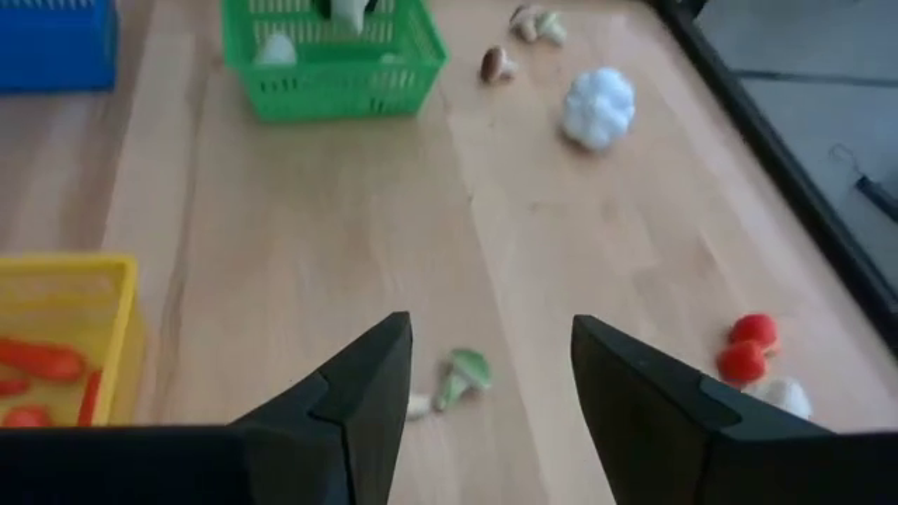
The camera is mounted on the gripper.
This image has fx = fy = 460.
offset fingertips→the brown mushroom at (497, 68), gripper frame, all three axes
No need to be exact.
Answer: right by 1 inch; up by 3 inches; forward by 14 inches
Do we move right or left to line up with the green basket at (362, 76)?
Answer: left
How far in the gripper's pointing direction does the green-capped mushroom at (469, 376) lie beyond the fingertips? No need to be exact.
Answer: 4 inches
